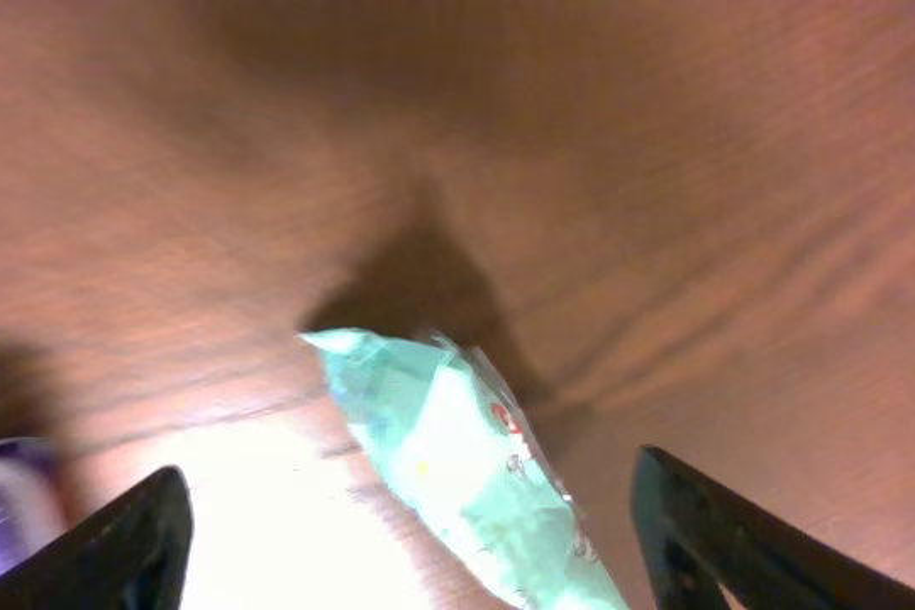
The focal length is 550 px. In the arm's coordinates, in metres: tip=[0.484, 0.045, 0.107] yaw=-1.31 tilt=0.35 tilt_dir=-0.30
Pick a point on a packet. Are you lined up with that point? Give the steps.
Packet: pixel (453, 475)
Where the gripper would land: (344, 368)
Offset right in the image ≈ 0.026 m
Offset up in the image ≈ -0.022 m
Image right, in the arm's axes = (cos(yaw), sin(yaw)) = (cos(-1.31), sin(-1.31)) = (0.258, -0.966)
Image up, in the arm's axes = (-sin(yaw), cos(yaw)) = (0.966, 0.258)
Move = offset right × image right + offset up × image up = 0.026 × (0.258, -0.966) + (-0.022) × (0.966, 0.258) = (-0.015, -0.031) m
Goal = tip + move = (0.484, 0.045) + (-0.015, -0.031) = (0.469, 0.014) m
Length of the move = √((-0.015)² + (-0.031)²) = 0.034 m
Lined up (within 0.02 m)? 0.034 ≥ 0.02, so no
